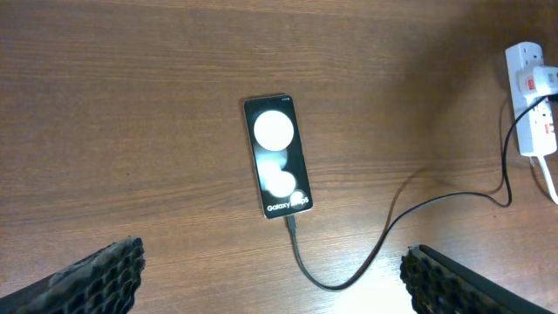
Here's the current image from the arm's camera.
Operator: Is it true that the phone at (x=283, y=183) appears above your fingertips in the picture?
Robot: yes
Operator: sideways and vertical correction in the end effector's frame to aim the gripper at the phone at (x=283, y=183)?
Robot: right: 0.6 cm, down: 13.4 cm
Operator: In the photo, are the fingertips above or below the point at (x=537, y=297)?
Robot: above
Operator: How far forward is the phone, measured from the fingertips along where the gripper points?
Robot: 26.7 cm
